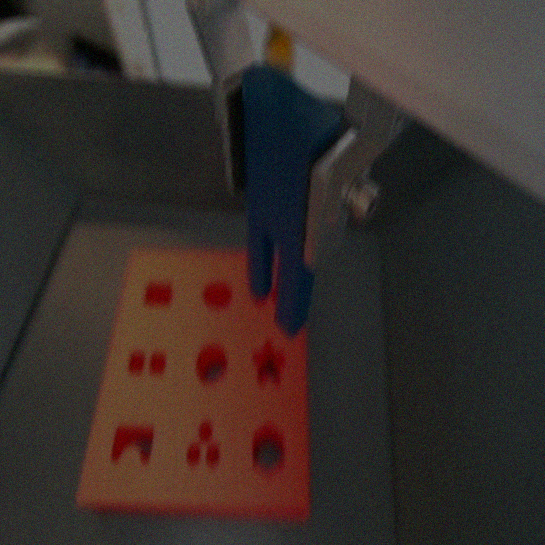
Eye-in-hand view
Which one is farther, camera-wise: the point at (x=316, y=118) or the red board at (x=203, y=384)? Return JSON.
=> {"value": "red board at (x=203, y=384)"}
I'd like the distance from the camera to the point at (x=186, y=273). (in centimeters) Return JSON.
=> {"value_cm": 43.2}
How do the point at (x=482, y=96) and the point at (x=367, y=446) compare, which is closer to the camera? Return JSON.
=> {"value": "point at (x=482, y=96)"}
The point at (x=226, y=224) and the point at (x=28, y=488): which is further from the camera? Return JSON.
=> {"value": "point at (x=226, y=224)"}
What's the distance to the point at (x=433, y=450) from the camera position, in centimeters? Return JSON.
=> {"value_cm": 34.9}
